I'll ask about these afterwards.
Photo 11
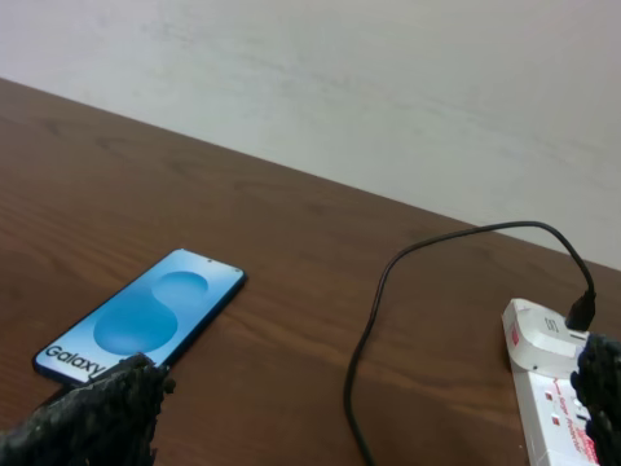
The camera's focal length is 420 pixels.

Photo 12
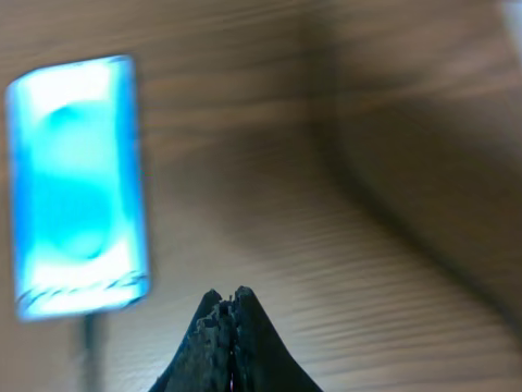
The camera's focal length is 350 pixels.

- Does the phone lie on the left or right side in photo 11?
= left
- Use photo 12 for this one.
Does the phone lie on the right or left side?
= left
